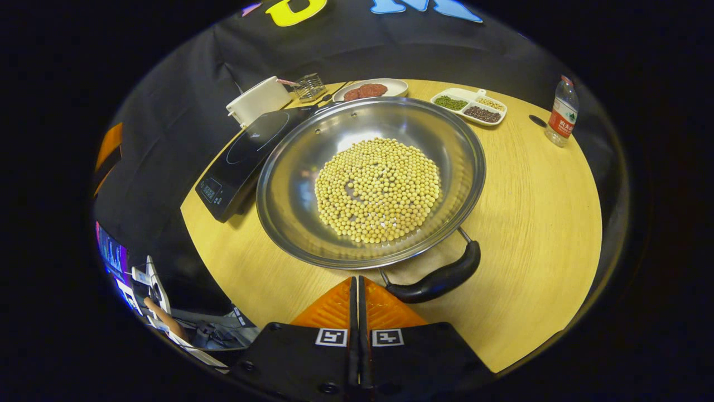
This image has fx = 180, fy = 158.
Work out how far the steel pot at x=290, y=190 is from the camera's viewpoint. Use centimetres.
23.5 centimetres
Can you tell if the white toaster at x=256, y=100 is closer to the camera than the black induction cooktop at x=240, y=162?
nope
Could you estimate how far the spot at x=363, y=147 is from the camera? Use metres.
0.265 metres
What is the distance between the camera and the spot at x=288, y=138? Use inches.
9.6 inches
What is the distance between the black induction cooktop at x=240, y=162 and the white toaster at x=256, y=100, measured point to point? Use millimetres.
350 millimetres
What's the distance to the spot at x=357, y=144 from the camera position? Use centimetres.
27.1 centimetres
